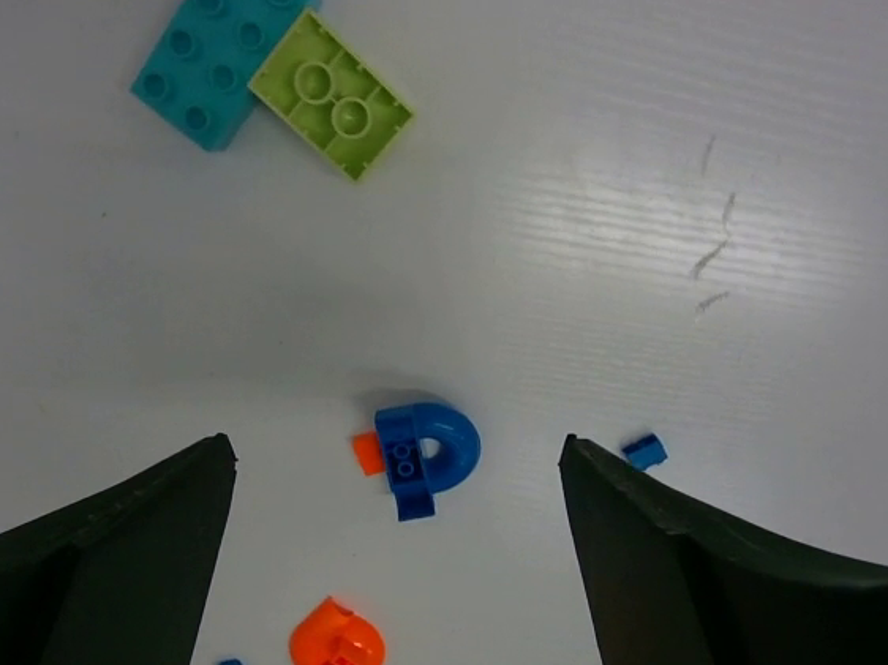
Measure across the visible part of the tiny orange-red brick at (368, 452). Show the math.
True span ≈ 1.8 cm
Edges: (363, 435), (375, 474)
Span in pixels = √((375 - 363)² + (474 - 435)²) = 41 px
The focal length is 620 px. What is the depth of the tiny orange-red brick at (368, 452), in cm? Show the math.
Distance = focal length × true span / span in pixels = 620 × 1.8 / 41 = 27.2 cm
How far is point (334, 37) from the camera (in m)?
0.195
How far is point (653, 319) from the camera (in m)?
0.249
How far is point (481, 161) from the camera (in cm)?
22.8
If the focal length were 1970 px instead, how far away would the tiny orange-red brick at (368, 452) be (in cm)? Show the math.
Distance = focal length × true span / span in pixels = 1970 × 1.8 / 41 = 86.5 cm
